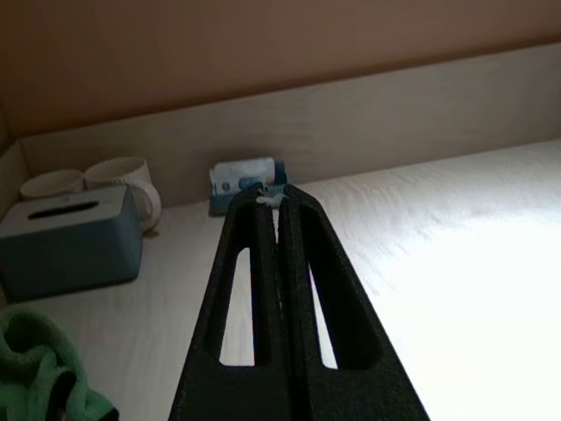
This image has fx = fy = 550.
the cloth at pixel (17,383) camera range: 43.0 cm
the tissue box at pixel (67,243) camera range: 60.5 cm
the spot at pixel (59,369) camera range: 43.5 cm
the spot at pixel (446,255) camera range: 62.7 cm
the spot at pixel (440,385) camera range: 44.8 cm
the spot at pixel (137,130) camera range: 78.0 cm
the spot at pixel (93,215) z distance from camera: 61.7 cm
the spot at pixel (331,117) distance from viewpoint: 82.3 cm
